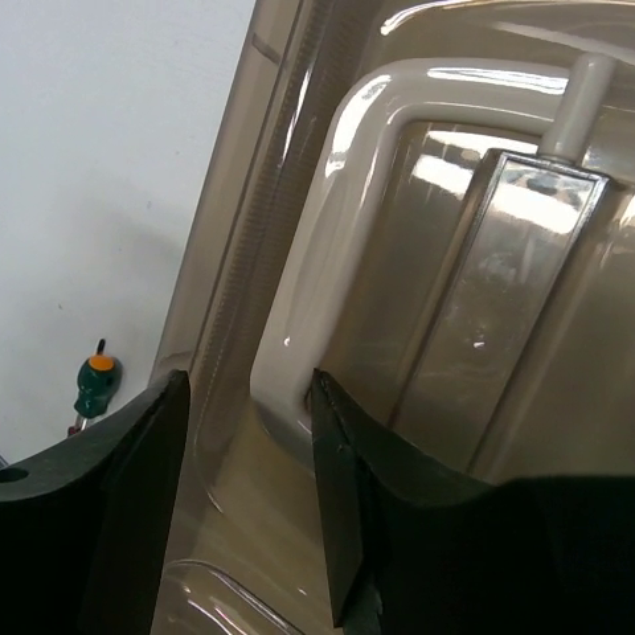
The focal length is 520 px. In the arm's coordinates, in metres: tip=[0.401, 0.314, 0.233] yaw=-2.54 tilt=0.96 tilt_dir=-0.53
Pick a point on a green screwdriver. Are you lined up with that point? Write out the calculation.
Green screwdriver: at (95, 384)
Where the gripper would land, going straight down: (256, 381)
Gap right in the picture ~ -0.296 m
Gap up in the picture ~ -0.054 m
Picture right, in the arm's axes = (cos(yaw), sin(yaw)) = (cos(-2.54), sin(-2.54)) = (-0.824, -0.566)
Picture up, in the arm's axes = (-sin(yaw), cos(yaw)) = (0.566, -0.824)
Move = gap right * picture right + gap up * picture up = -0.296 * (-0.824, -0.566) + (-0.054) * (0.566, -0.824) = (0.213, 0.212) m
Target = tip + move = (0.401, 0.314) + (0.213, 0.212) = (0.614, 0.526) m
Distance to move = sqrt(0.213**2 + 0.212**2) = 0.301 m
Lined up (within 0.02 m)? 0.301 >= 0.02, so no
